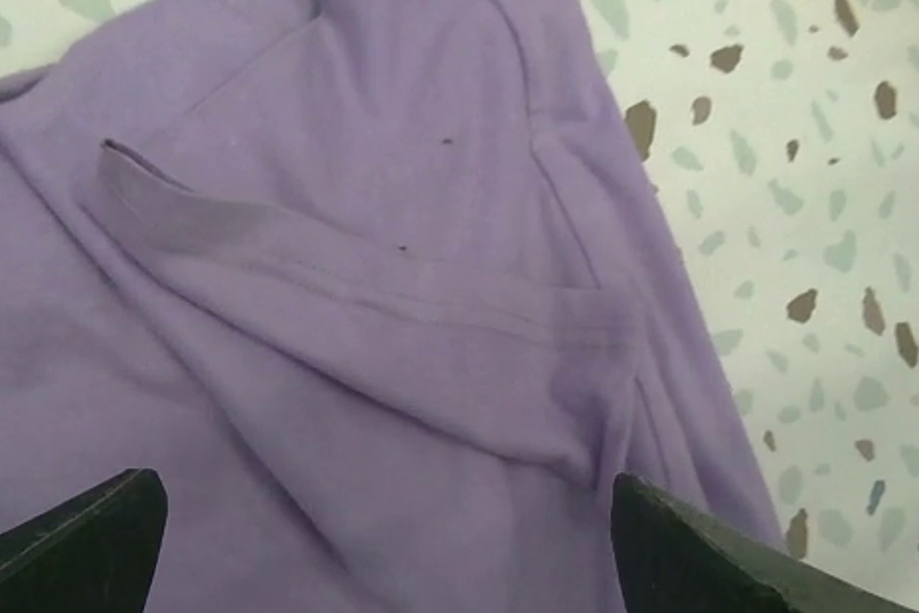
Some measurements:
How far away along the pointing direction is the cloth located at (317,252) from the gripper fingertips? (in cm)
Answer: 9.9
In the left-right direction, how far is the cloth from the fingers? (in cm)
Answer: 2.4 left
